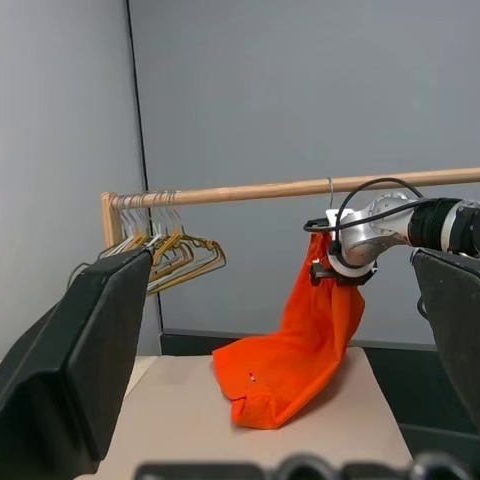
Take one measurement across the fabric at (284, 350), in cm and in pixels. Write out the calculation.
Real span ≈ 23.3 cm
Opposite edges: (231, 413), (339, 286)
Span in pixels = √((339 − 231)² + (413 − 286)²) = 167 px
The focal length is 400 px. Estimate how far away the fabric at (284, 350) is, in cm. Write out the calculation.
Distance from the camera = focal length × real span / span in pixels = 400 × 23.3 / 167 = 55.8 cm
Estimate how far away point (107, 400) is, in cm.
7.4
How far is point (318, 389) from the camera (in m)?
0.537
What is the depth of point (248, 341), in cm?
69.5
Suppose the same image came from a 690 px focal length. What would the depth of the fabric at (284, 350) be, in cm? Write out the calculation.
Distance from the camera = focal length × real span / span in pixels = 690 × 23.3 / 167 = 96.3 cm
